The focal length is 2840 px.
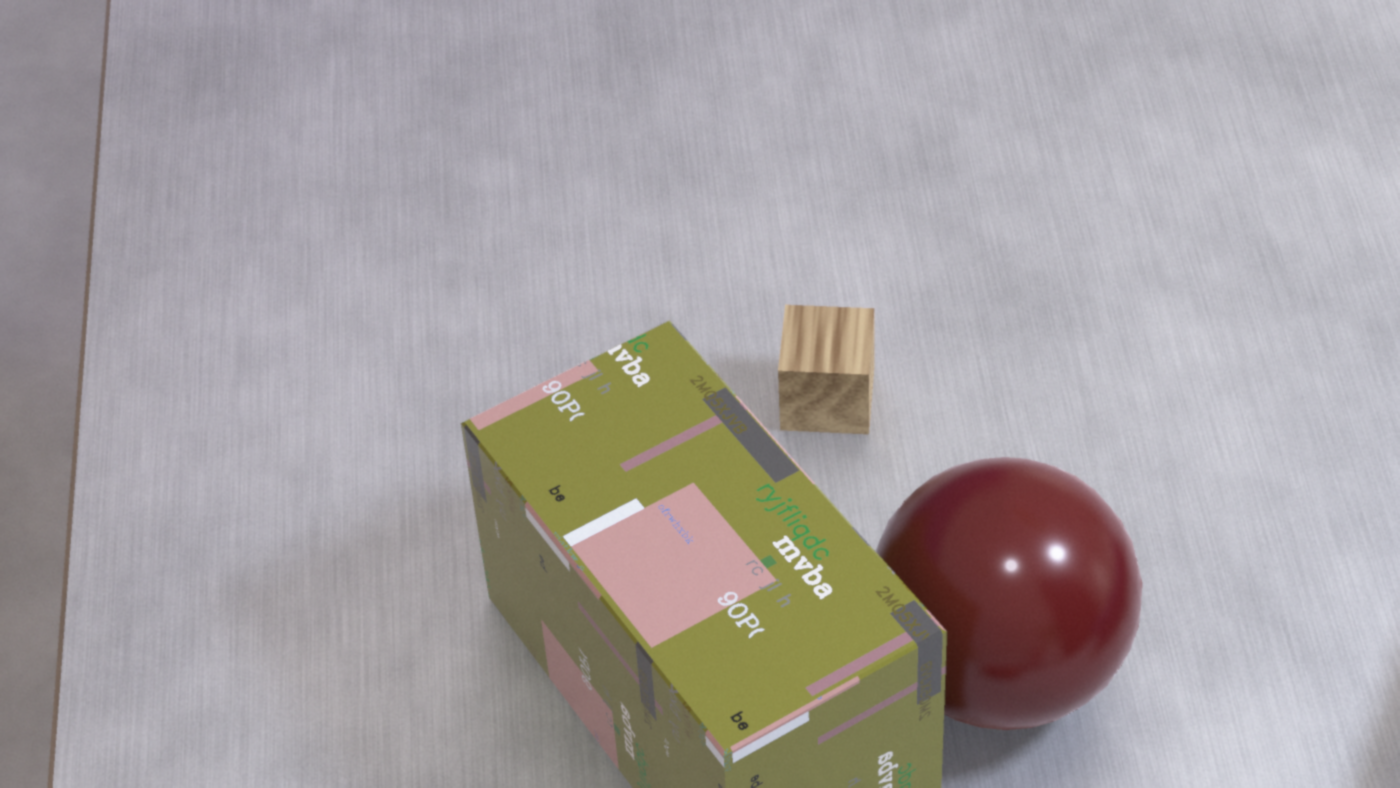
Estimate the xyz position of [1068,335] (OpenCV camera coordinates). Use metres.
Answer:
(0.111, -0.018, 0.852)

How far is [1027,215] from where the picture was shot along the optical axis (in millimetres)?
886

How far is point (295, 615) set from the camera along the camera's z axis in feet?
2.605

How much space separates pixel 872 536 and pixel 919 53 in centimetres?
20.6

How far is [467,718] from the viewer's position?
30.23 inches

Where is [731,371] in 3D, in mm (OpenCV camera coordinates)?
(9, -7, 848)

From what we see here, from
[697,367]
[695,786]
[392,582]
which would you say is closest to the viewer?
[695,786]

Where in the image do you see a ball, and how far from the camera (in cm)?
[1018, 587], 70.8 cm

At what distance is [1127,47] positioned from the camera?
0.936 meters

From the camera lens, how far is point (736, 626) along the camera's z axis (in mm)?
690

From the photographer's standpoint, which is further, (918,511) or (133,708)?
(133,708)

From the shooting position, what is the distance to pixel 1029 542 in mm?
711

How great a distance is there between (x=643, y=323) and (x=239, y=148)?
15.7 cm

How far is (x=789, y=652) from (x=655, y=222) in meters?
0.241

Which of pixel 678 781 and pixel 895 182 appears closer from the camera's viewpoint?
pixel 678 781

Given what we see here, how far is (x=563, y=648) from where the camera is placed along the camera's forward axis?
0.748m

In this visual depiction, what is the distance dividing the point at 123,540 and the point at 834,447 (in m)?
0.207

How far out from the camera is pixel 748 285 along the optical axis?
87.1cm
